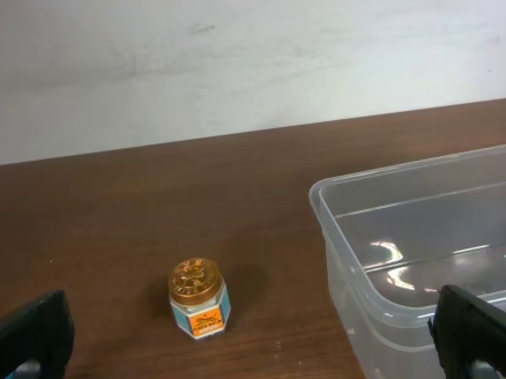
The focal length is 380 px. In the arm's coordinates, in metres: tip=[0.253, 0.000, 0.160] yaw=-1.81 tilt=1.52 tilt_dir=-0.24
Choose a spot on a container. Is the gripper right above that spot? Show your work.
Container: pixel (475, 220)
Where the gripper would land: below the image
Offset right in the image ≈ 0.176 m
Offset up in the image ≈ 0.196 m
Image right, in the arm's axes = (cos(yaw), sin(yaw)) = (cos(-1.81), sin(-1.81)) = (-0.237, -0.972)
Image up, in the arm's axes = (-sin(yaw), cos(yaw)) = (0.972, -0.237)
Move = offset right × image right + offset up × image up = 0.176 × (-0.237, -0.972) + 0.196 × (0.972, -0.237) = (0.149, -0.218) m
Goal = tip + move = (0.253, 0.000) + (0.149, -0.218) = (0.402, -0.218) m
Length of the move = √(0.149² + (-0.218)²) = 0.264 m
Lined up (within 0.02 m)? 0.264 ≥ 0.02, so no
